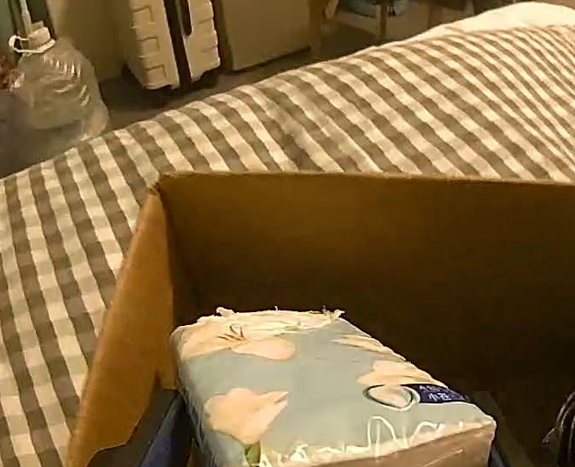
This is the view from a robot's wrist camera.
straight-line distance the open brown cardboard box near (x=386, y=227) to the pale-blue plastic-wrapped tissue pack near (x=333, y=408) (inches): 3
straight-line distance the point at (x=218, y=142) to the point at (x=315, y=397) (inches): 10
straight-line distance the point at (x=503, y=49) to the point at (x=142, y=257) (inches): 14
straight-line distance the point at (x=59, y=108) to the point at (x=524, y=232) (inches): 55
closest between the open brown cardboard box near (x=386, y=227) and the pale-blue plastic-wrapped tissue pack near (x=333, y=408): pale-blue plastic-wrapped tissue pack
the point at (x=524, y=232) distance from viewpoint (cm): 15
